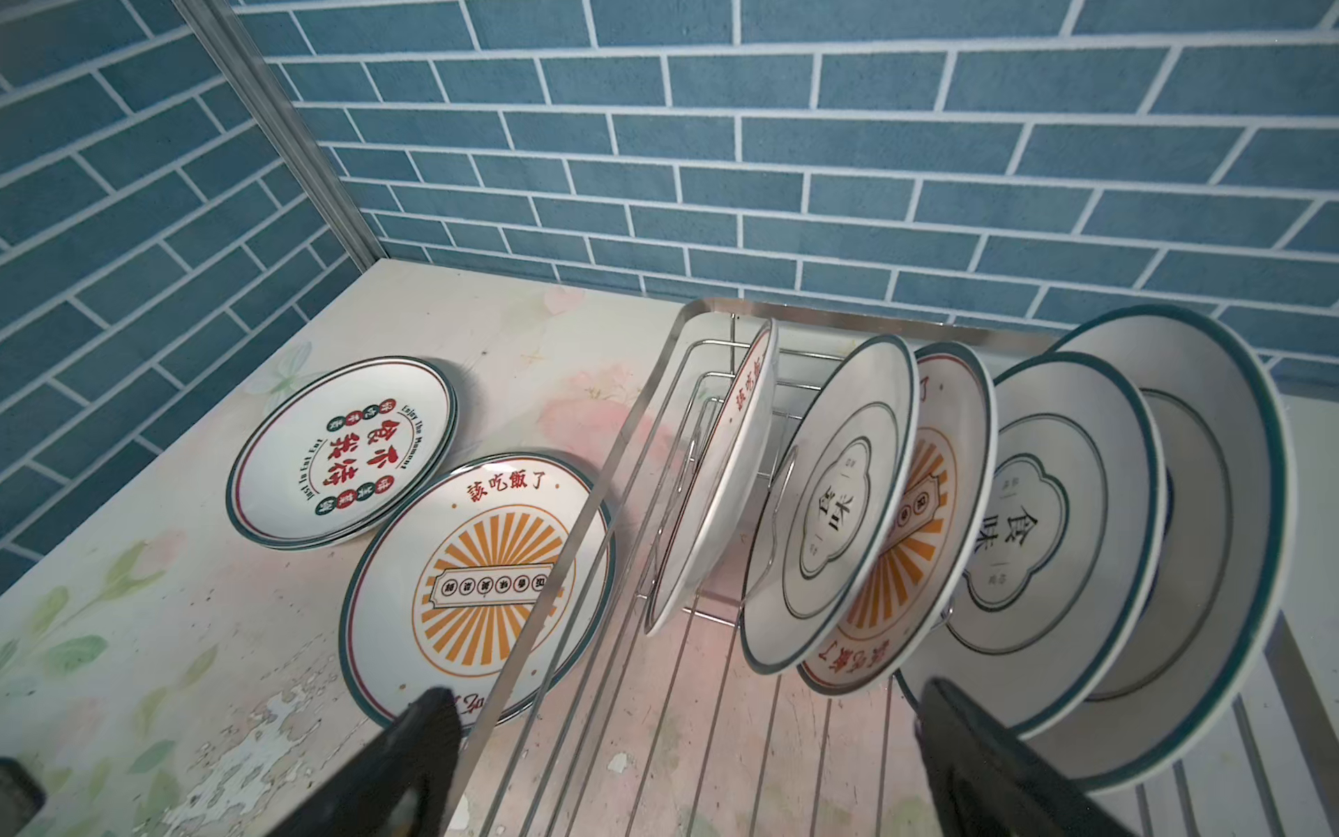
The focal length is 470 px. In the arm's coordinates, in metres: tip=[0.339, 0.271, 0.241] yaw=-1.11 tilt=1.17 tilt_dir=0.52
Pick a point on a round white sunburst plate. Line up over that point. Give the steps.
Round white sunburst plate: at (895, 612)
Spot straight below the gripper: (733, 805)
Offset right in the picture ≈ 0.083 m
Offset up in the picture ≈ 0.057 m
Picture right, in the arm's axes = (cos(yaw), sin(yaw)) = (cos(-1.11), sin(-1.11)) = (0.445, -0.896)
Picture up, in the arm's axes = (-sin(yaw), cos(yaw)) = (0.896, 0.445)
Move = offset right × picture right + offset up × picture up = 0.083 × (0.445, -0.896) + 0.057 × (0.896, 0.445) = (0.088, -0.049) m
Goal = tip + move = (0.339, 0.271) + (0.088, -0.049) = (0.427, 0.222) m
Length of the move = √(0.088² + (-0.049)²) = 0.101 m
Already lined up (within 0.02 m)? 0.101 ≥ 0.02, so no
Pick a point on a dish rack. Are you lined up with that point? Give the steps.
Dish rack: at (667, 742)
Spot straight below the gripper: (733, 805)
Offset right in the picture ≈ -0.038 m
Offset up in the picture ≈ 0.030 m
Picture right, in the arm's axes = (cos(yaw), sin(yaw)) = (cos(-1.11), sin(-1.11)) = (0.445, -0.896)
Picture up, in the arm's axes = (-sin(yaw), cos(yaw)) = (0.896, 0.445)
Move = offset right × picture right + offset up × picture up = -0.038 × (0.445, -0.896) + 0.030 × (0.896, 0.445) = (0.010, 0.047) m
Goal = tip + move = (0.339, 0.271) + (0.010, 0.047) = (0.349, 0.318) m
Length of the move = √(0.010² + 0.047²) = 0.048 m
Lined up (within 0.02 m)? 0.048 ≥ 0.02, so no
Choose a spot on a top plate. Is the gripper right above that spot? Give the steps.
Top plate: at (839, 480)
Spot straight below the gripper: (733, 805)
Offset right in the picture ≈ 0.075 m
Offset up in the picture ≈ 0.131 m
Picture right, in the arm's axes = (cos(yaw), sin(yaw)) = (cos(-1.11), sin(-1.11)) = (0.445, -0.896)
Picture up, in the arm's axes = (-sin(yaw), cos(yaw)) = (0.896, 0.445)
Move = offset right × picture right + offset up × picture up = 0.075 × (0.445, -0.896) + 0.131 × (0.896, 0.445) = (0.151, -0.009) m
Goal = tip + move = (0.339, 0.271) + (0.151, -0.009) = (0.490, 0.262) m
Length of the move = √(0.151² + (-0.009)²) = 0.151 m
Lined up (within 0.02 m)? 0.151 ≥ 0.02, so no
